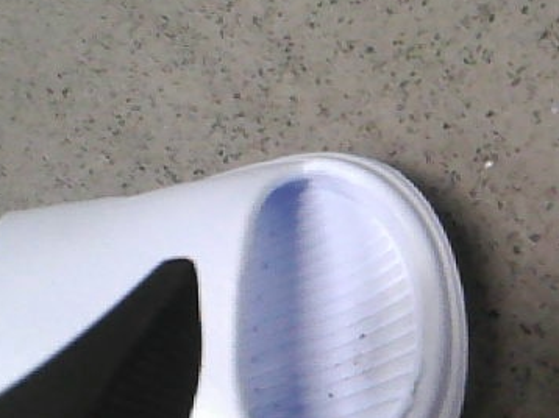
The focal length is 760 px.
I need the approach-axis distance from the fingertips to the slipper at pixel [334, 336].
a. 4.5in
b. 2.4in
b. 2.4in
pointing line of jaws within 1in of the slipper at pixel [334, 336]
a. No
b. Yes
a. No
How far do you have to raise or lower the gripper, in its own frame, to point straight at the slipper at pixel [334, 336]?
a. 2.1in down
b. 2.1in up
a. 2.1in down
